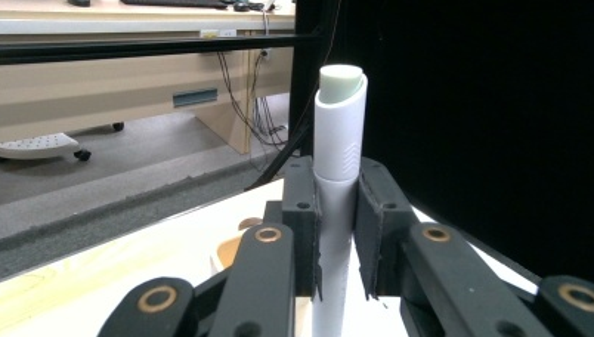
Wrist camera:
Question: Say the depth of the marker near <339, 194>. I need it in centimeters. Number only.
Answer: 9.5

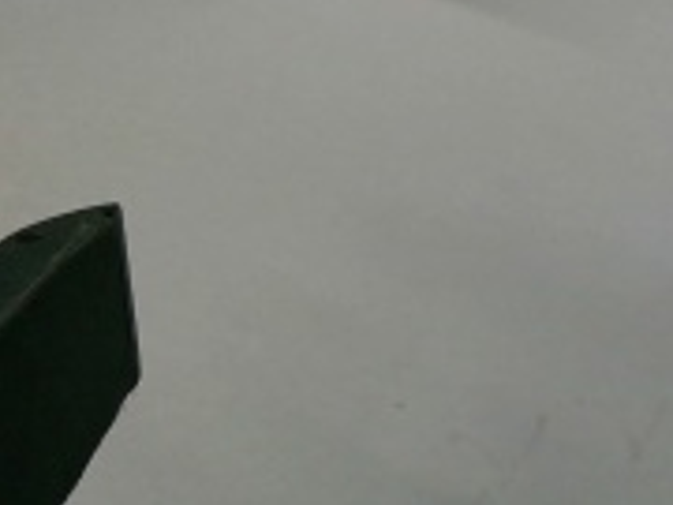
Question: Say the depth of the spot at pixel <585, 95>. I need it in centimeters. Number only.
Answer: 22.1

